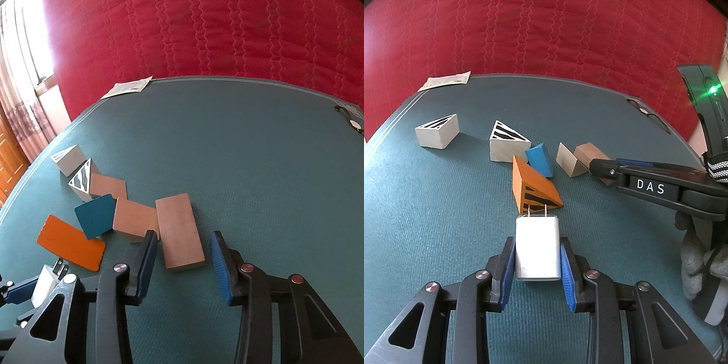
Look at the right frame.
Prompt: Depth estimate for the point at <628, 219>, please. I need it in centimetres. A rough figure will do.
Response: about 16 centimetres

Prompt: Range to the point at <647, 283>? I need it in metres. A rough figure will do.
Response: about 0.06 metres

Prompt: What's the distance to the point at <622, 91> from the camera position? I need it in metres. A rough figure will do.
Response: about 0.56 metres

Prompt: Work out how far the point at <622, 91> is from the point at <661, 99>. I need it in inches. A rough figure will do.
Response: about 8 inches

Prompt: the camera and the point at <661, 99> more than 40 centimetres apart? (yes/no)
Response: yes

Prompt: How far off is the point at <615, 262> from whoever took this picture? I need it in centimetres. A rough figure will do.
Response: about 13 centimetres

